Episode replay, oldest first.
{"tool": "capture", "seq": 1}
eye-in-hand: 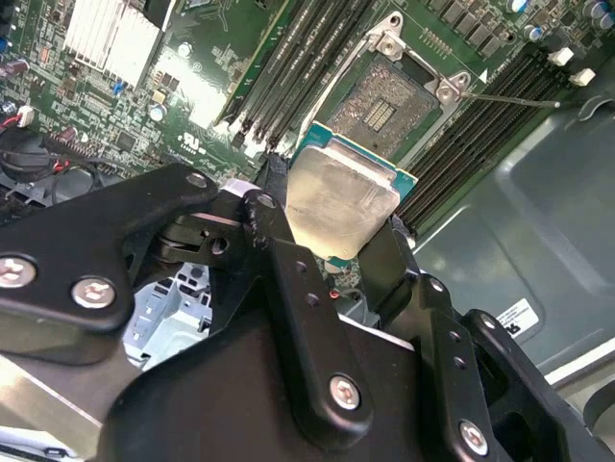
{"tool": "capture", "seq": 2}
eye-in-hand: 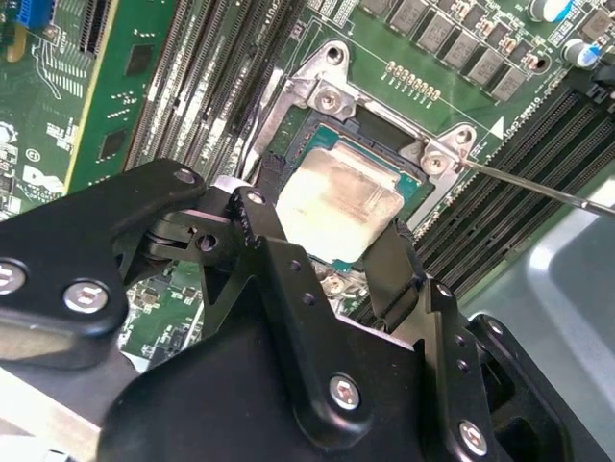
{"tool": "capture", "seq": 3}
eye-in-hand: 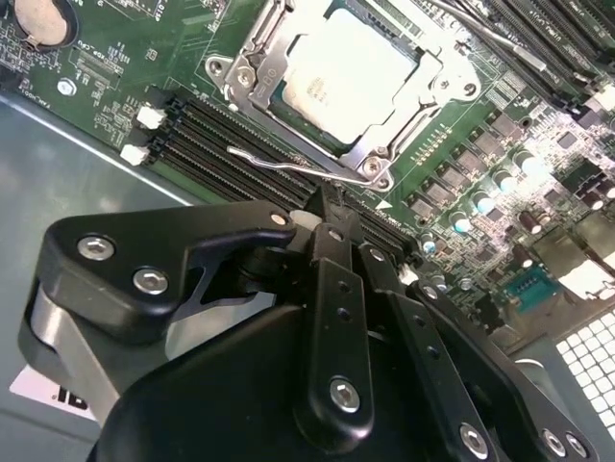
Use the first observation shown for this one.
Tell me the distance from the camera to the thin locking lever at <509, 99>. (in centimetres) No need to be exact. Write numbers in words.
twenty-four centimetres

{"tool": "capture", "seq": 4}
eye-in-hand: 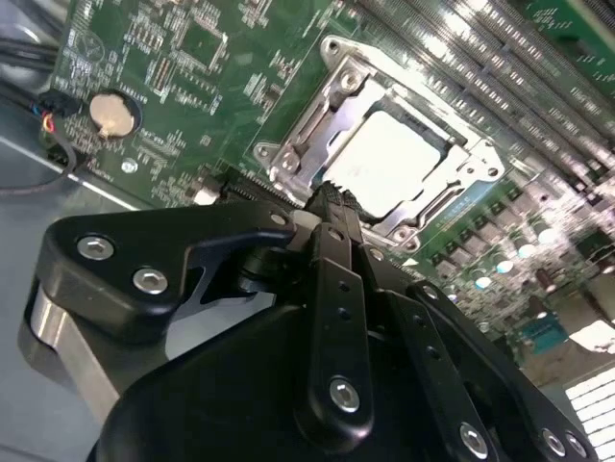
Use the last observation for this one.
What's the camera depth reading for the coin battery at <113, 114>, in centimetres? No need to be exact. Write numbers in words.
seventeen centimetres

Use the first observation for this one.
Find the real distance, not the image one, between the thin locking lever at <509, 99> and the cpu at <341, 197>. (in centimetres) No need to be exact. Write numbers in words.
sixteen centimetres

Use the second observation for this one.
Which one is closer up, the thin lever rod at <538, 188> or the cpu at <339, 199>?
the thin lever rod

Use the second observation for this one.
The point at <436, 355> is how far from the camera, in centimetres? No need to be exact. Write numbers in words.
eight centimetres

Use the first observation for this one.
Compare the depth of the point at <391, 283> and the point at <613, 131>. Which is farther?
the point at <613, 131>

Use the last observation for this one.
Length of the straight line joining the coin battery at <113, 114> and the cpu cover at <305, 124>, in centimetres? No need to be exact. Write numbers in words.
nine centimetres

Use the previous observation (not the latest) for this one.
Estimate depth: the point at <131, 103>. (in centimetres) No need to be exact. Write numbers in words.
seventeen centimetres

